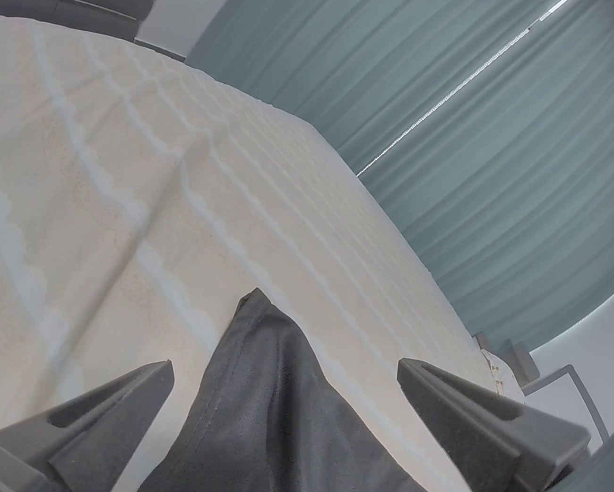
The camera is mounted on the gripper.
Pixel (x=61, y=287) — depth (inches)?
Its depth is about 3.3 in.
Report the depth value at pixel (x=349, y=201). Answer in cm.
64.2 cm.
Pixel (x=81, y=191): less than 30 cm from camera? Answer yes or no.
yes
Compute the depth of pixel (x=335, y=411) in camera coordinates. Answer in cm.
Approximately 16.3 cm.
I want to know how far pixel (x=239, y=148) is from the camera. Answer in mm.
334 mm from the camera.
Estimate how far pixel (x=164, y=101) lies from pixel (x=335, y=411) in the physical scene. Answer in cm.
Just about 38.7 cm.
